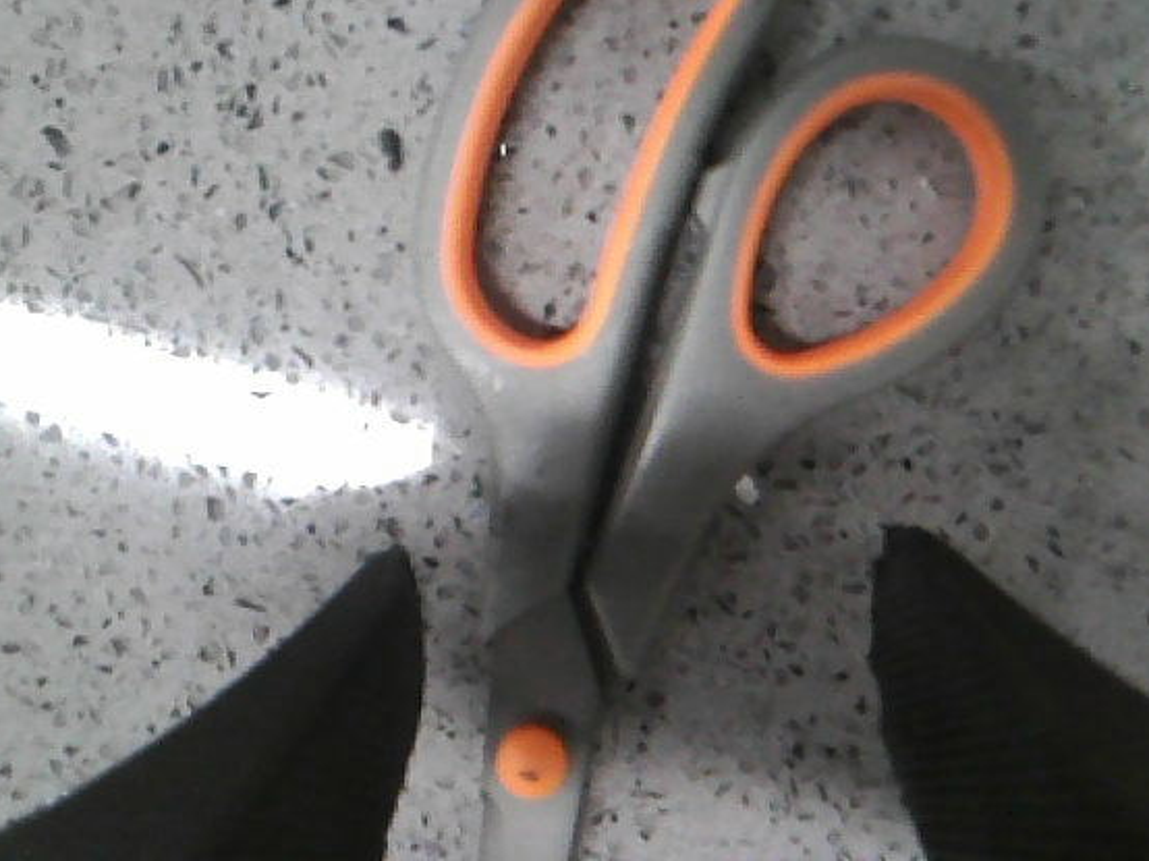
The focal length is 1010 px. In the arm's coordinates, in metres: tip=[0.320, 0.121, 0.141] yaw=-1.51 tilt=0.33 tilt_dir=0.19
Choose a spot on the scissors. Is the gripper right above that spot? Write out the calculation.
Scissors: pixel (594, 538)
Where the gripper would land: (665, 574)
Offset right in the image ≈ -0.009 m
Offset up in the image ≈ 0.005 m
Image right, in the arm's axes = (cos(yaw), sin(yaw)) = (cos(-1.51), sin(-1.51)) = (0.061, -0.998)
Image up, in the arm's axes = (-sin(yaw), cos(yaw)) = (0.998, 0.061)
Move = offset right * image right + offset up * image up = -0.009 * (0.061, -0.998) + 0.005 * (0.998, 0.061) = (0.004, 0.009) m
Goal = tip + move = (0.320, 0.121) + (0.004, 0.009) = (0.324, 0.130) m
Length of the move = sqrt(0.004^2 + 0.009^2) = 0.010 m
Lined up (within 0.02 m)? 0.010 < 0.02, so yes
